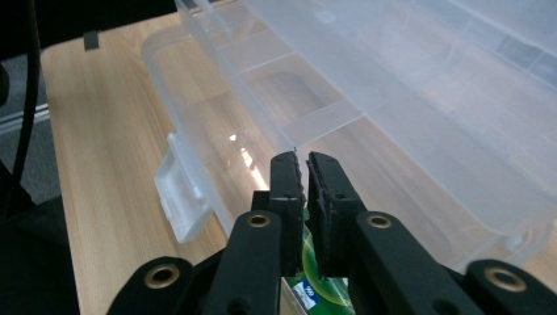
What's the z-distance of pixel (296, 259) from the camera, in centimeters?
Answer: 8.1 cm
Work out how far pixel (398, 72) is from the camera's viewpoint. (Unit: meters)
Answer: 0.247 m
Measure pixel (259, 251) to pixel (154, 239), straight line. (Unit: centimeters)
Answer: 24.0 cm
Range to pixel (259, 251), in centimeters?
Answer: 6.1 cm
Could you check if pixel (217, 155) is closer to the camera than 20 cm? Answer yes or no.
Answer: no
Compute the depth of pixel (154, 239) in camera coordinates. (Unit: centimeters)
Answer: 26.6 cm
